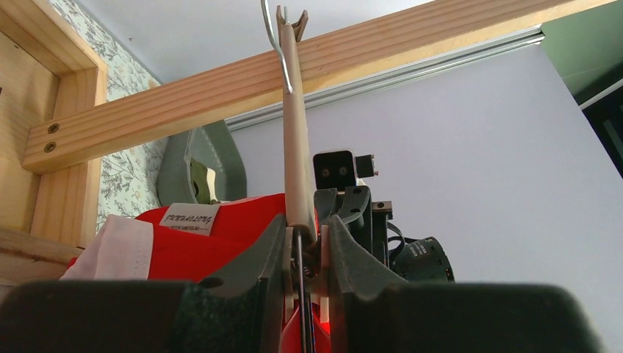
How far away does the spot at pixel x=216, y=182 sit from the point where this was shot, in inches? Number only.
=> 29.2
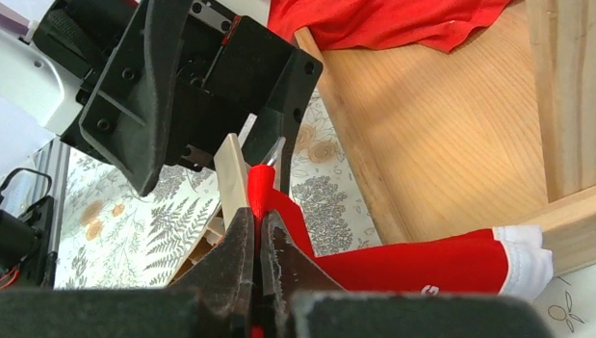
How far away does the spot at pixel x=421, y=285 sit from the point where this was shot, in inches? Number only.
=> 6.3
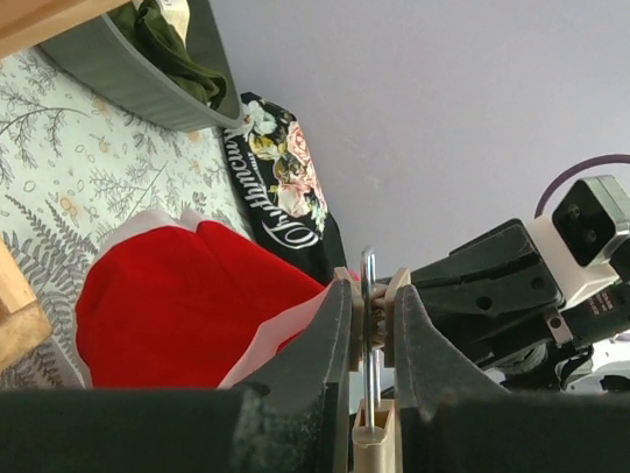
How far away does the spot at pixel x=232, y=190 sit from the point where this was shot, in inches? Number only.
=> 24.9
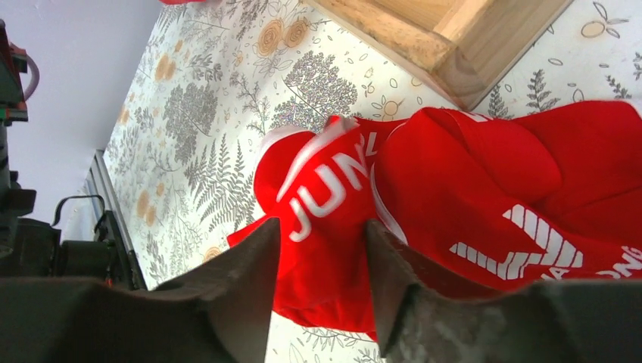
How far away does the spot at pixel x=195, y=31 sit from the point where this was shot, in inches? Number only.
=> 17.9
